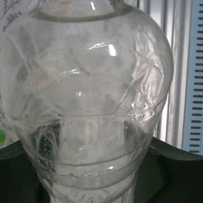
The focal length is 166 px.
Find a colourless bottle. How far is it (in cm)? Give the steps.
Pixel: (88, 97)
Endpoints: (3, 101), (165, 101)
Span in pixels = 165 - 3 = 162 px
True span ≈ 29.5 cm
Depth = focal length × true span / span in pixels = 166 × 29.5 / 162 = 30.2 cm
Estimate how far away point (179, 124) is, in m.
0.293
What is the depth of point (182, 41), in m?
0.284
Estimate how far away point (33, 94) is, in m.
0.307
